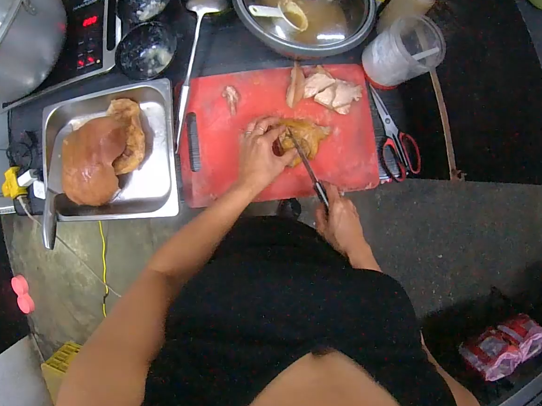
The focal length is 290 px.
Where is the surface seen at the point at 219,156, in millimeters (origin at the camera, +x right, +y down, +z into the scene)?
(-99, -91, 549)

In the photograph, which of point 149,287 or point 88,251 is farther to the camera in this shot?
point 88,251

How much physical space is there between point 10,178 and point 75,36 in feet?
1.28

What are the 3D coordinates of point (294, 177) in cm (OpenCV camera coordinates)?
(4.6, -4.8, 55.1)

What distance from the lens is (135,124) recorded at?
0.51 m

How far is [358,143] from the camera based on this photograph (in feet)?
1.80

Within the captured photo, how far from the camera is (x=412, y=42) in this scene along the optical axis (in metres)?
0.47

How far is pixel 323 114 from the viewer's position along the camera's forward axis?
540 mm

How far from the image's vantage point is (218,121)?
0.54 meters

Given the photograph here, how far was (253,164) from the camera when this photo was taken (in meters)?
0.46

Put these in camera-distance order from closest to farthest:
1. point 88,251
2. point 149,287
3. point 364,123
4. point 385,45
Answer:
point 149,287 < point 385,45 < point 364,123 < point 88,251

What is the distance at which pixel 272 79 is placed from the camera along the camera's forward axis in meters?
0.53

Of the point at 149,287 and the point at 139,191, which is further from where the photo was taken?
the point at 139,191

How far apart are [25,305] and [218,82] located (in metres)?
1.99

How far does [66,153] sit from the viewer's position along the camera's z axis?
46.7 centimetres

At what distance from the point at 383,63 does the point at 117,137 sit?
517mm

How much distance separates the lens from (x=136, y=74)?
20.25 inches

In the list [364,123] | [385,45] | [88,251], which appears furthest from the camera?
[88,251]

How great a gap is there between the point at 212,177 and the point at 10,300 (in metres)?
2.03

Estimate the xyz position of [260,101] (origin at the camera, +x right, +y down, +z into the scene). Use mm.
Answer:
(-19, -199, 541)

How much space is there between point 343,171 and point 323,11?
1.246ft

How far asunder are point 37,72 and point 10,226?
1.54 meters
